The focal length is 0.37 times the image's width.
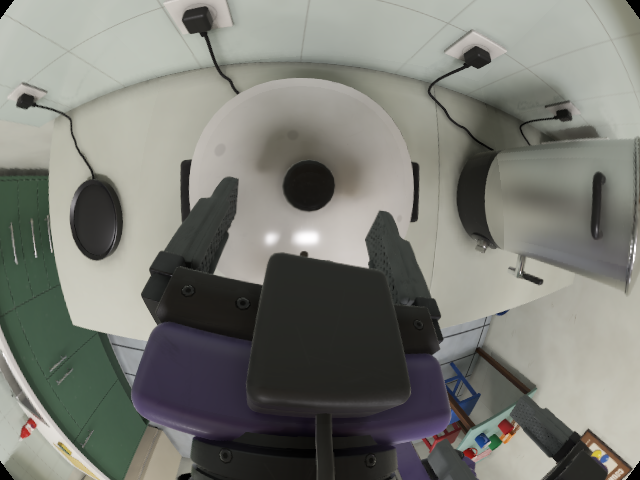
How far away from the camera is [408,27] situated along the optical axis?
233mm

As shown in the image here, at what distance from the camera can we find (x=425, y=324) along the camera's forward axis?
77 millimetres

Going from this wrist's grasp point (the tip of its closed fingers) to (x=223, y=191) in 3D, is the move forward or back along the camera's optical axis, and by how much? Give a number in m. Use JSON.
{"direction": "back", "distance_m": 0.033}

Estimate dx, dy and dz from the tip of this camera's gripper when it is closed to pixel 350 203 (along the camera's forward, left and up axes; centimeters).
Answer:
(5.6, -3.7, 1.4)

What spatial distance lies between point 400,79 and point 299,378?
1.781 ft

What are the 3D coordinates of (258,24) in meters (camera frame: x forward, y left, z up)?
(0.239, 0.093, 0.325)

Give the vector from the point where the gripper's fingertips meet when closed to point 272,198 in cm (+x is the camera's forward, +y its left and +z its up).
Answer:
(4.5, 3.3, 1.7)

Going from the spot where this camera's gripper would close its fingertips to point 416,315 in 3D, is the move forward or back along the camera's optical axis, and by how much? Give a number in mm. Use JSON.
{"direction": "back", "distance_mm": 77}

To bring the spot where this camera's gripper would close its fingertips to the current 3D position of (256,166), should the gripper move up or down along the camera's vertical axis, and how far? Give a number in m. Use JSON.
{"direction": "up", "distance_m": 0.045}

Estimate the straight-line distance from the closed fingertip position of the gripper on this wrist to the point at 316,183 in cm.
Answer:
3.0

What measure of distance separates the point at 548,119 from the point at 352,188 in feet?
2.112

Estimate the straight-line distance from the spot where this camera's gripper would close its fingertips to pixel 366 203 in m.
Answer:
0.083

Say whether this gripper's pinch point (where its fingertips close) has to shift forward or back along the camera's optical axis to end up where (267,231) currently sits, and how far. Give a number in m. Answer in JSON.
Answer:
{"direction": "forward", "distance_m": 0.052}

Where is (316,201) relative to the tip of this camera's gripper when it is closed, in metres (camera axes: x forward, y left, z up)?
(0.021, -0.006, 0.010)

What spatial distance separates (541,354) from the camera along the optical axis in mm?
996

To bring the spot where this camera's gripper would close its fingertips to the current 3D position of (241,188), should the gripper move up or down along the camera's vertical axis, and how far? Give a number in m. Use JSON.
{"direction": "up", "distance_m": 0.027}

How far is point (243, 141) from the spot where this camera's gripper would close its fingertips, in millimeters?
102

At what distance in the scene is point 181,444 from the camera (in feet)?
4.773

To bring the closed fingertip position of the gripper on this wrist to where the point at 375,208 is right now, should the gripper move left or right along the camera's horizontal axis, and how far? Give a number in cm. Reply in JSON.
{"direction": "right", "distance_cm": 6.3}

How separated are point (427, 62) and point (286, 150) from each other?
1.226ft
